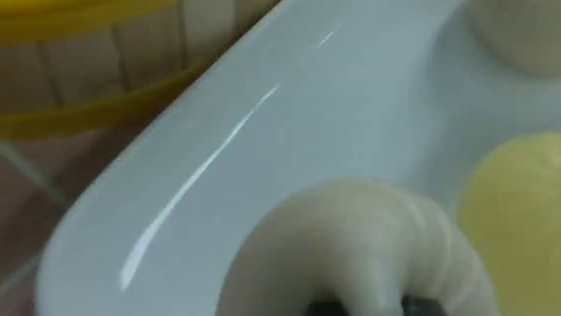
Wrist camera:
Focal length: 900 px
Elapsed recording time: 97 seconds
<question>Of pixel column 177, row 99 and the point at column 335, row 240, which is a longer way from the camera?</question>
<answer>pixel column 177, row 99</answer>
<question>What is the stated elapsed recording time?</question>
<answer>The stated elapsed recording time is 97 seconds.</answer>
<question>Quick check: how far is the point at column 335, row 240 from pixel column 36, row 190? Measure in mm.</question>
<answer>~162 millimetres</answer>
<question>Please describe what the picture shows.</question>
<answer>The picture is a blurry close-up of a smooth, glossy white surface with a rounded corner, on which there are pale rounded objects and a yellow rounded object, with a wooden-slatted container banded in yellow at the upper left.</answer>
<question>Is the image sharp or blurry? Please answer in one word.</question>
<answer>Blurry</answer>
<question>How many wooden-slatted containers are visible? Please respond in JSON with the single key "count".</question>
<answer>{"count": 1}</answer>
